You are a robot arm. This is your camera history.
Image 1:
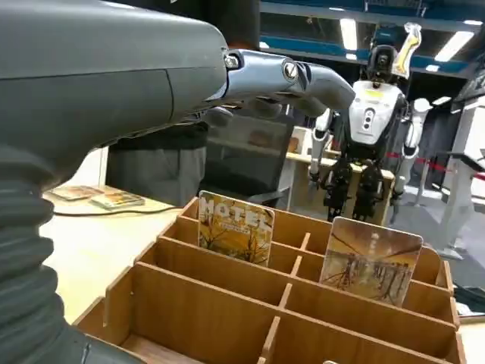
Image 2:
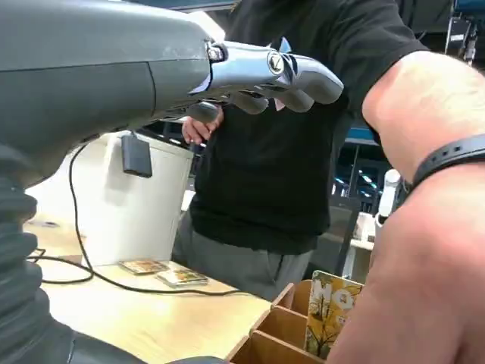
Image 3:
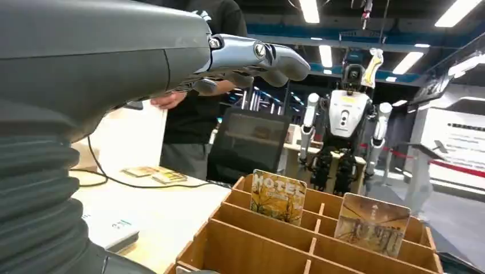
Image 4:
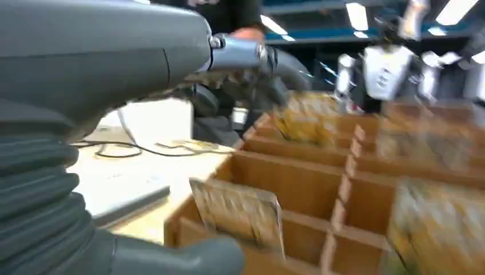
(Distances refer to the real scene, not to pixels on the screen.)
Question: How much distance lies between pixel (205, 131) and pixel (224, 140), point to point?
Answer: approximately 0.07 meters

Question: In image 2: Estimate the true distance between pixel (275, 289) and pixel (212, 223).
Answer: approximately 0.19 meters

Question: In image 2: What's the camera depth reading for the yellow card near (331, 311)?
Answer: approximately 0.16 meters

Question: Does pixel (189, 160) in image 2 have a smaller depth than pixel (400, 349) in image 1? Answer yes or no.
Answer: no

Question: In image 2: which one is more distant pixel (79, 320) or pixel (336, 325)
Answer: pixel (79, 320)

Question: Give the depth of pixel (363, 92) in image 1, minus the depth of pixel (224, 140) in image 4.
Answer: 1.21 meters

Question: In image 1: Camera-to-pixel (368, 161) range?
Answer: approximately 2.08 meters

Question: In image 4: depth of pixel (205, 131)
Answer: approximately 0.77 meters

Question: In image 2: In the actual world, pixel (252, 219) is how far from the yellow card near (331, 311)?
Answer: approximately 0.51 meters

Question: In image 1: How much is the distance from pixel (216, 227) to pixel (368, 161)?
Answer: approximately 2.04 meters

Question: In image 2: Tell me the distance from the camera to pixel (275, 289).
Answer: approximately 0.68 meters

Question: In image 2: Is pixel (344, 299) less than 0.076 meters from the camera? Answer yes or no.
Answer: no

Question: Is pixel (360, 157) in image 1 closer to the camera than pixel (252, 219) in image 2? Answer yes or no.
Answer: no

